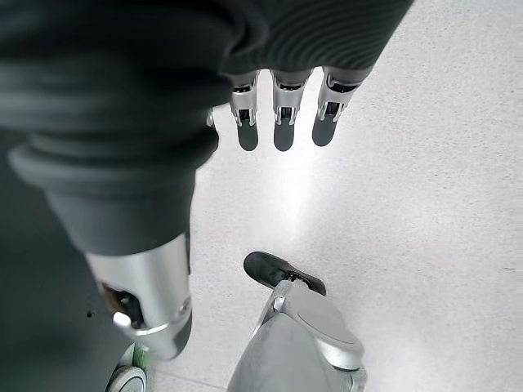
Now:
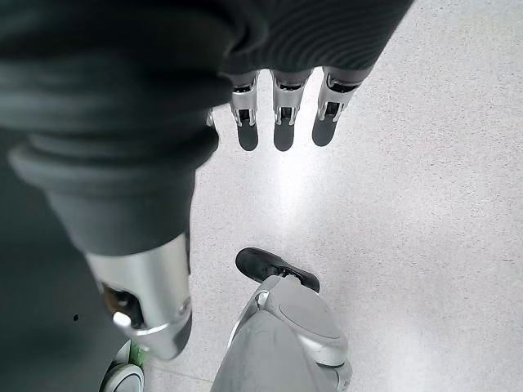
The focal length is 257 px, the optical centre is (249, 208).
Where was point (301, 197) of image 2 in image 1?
[309, 203]
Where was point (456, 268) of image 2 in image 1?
[459, 275]
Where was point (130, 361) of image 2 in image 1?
[133, 363]
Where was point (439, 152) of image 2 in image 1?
[443, 163]
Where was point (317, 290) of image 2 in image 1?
[324, 295]
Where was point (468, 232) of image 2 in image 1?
[471, 241]
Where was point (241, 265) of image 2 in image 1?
[249, 269]
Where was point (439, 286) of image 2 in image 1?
[443, 293]
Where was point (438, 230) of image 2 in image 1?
[442, 238]
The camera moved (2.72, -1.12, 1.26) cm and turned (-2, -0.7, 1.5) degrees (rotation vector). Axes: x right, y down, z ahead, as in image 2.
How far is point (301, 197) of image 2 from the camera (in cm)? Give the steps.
Same point in image 1: (309, 203)
Lens distortion: small
Without the rotation = (309, 203) rotated by (2, 0.7, -1.5) degrees = (312, 192)
Shift in x = 312 - 301 = 11 px
Pixels from centre = 312 - 249 = 63 px
Depth = (focal length · move right - pixels from centre · move ahead) / shift = (257 · 2.72 - 63 · 1.26) / 11 = (699.04 - 79.38) / 11 = 619.66 / 11 = 56.3 cm
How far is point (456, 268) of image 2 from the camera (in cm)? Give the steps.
Same point in image 1: (459, 275)
Lens distortion: small
Without the rotation = (459, 275) rotated by (2, 0.7, -1.5) degrees = (464, 261)
Shift in x = 464 - 456 = 8 px, too small to triangulate
Depth by eye ≈ 50.8 cm
